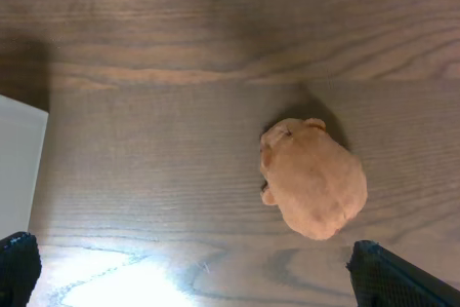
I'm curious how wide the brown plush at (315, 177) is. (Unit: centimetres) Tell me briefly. Edge to edge, the brown plush at (315, 177) spans 7.8 centimetres.
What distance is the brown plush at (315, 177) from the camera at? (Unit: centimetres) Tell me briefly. The distance from the camera to the brown plush at (315, 177) is 28.2 centimetres.
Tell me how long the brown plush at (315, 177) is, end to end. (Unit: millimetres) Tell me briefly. Tip to tip, the brown plush at (315, 177) measures about 110 millimetres.
